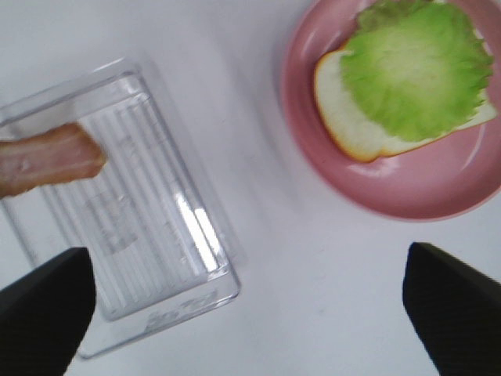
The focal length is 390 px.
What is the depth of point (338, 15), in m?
0.32
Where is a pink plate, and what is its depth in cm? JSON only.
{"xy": [437, 180], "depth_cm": 33.6}
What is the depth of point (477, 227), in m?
0.34
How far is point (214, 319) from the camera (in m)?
0.34
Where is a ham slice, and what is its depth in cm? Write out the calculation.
Position in the image: (63, 154)
Edge pixels: (43, 134), (54, 183)
Span in pixels = √((54 - 43)² + (183 - 134)²) = 50 px
Real span ≈ 4.2 cm
Distance from the camera = focal length · real span / span in pixels = 390 · 4.2 / 50 = 32.8 cm
